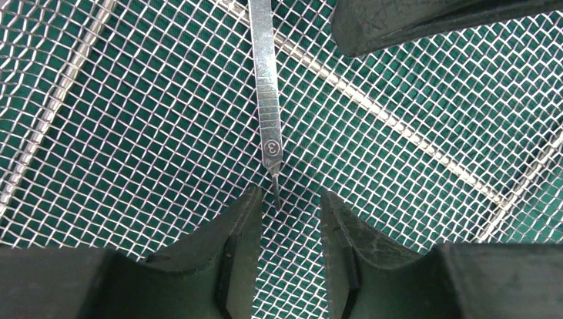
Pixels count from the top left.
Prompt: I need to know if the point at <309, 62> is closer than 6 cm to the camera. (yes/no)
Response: no

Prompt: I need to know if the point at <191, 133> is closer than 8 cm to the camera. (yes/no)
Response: no

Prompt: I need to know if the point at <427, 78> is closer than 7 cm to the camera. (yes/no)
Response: no

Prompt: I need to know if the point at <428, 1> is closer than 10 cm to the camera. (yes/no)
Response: yes

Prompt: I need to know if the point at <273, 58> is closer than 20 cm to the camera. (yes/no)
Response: yes

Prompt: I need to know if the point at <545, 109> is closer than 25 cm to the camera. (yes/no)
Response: yes

